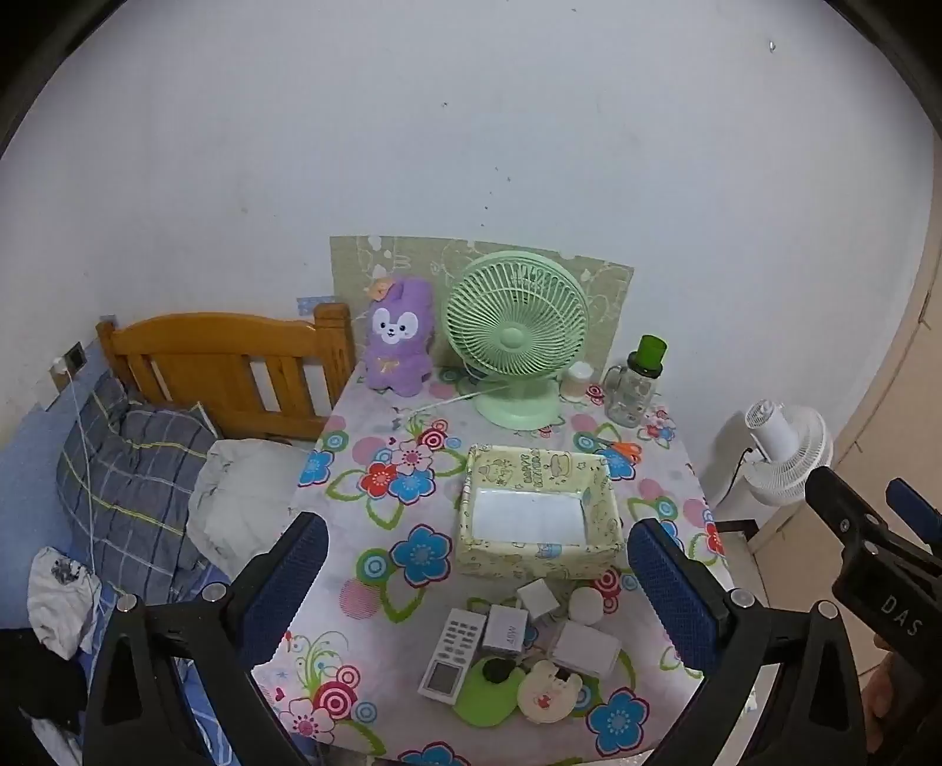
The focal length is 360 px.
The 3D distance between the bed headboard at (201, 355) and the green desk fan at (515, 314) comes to 82.9cm.
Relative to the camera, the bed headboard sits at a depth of 75.1cm.
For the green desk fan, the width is 20.9cm.
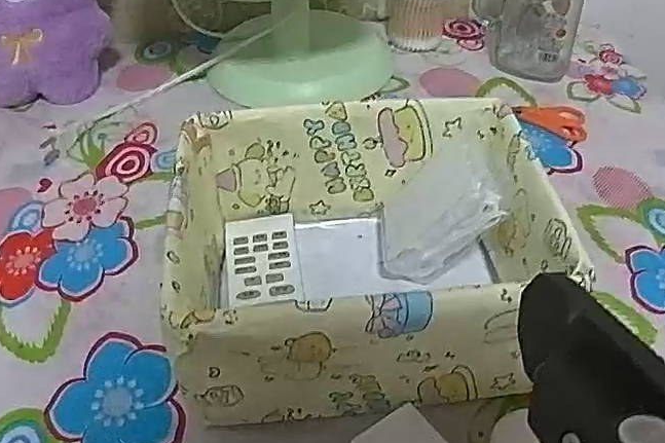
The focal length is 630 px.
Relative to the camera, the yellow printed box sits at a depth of 38.4cm.
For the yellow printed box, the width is 19.8cm.
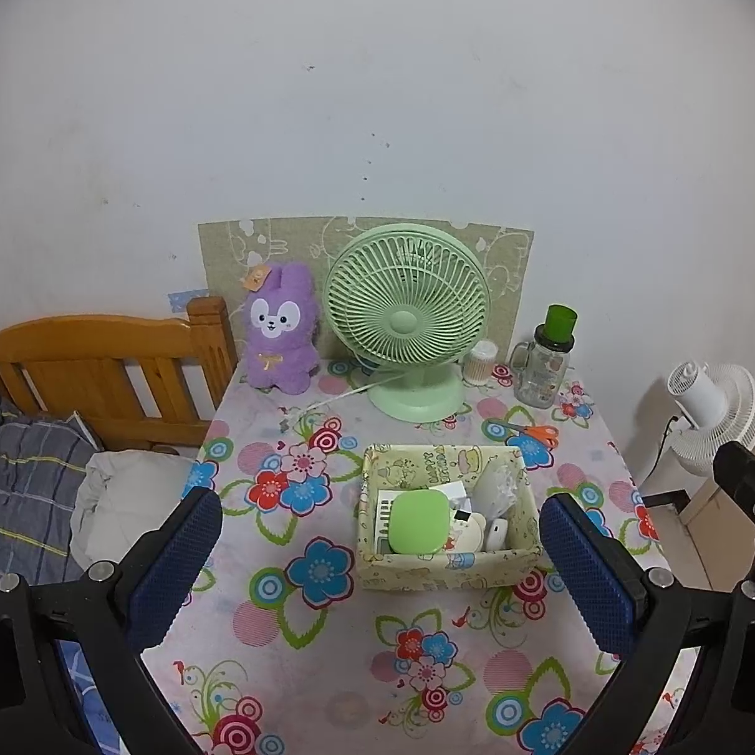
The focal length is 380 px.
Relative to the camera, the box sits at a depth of 48.1cm.
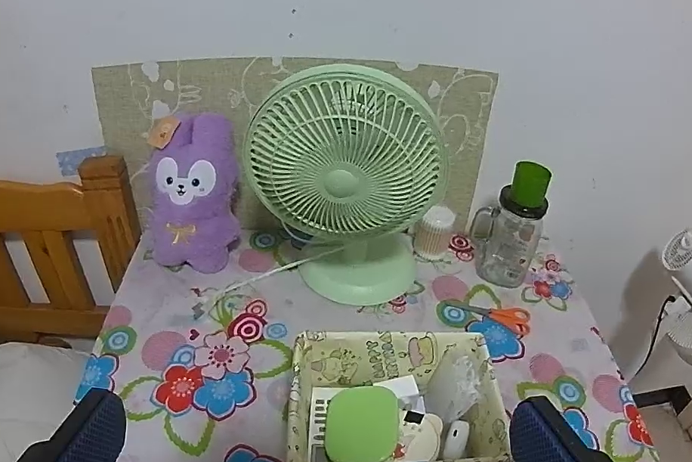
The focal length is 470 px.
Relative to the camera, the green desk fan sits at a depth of 45.2cm.
